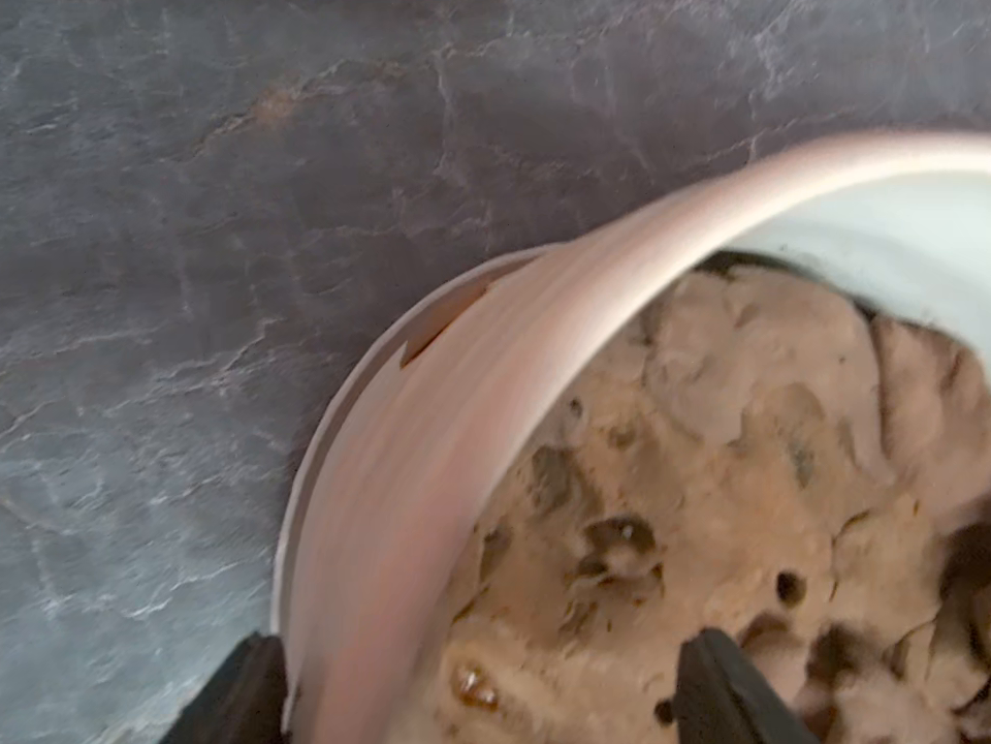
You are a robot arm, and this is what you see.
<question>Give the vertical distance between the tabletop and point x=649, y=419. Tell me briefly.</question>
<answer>It's 10.9 cm up.</answer>
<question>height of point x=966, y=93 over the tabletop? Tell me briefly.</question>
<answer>Its height is 0.0 cm.</answer>
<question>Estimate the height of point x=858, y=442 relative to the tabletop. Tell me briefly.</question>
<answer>It's 11.4 cm up.</answer>
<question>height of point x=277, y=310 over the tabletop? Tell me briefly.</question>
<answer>It's 0.0 cm up.</answer>
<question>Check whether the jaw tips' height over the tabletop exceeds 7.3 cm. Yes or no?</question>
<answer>Yes</answer>
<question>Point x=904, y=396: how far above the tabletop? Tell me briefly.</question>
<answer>It's 11.3 cm up.</answer>
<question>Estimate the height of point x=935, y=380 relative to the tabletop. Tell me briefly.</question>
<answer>It's 11.3 cm up.</answer>
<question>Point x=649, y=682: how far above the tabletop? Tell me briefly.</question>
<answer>It's 11.6 cm up.</answer>
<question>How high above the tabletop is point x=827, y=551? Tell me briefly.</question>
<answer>Its height is 11.3 cm.</answer>
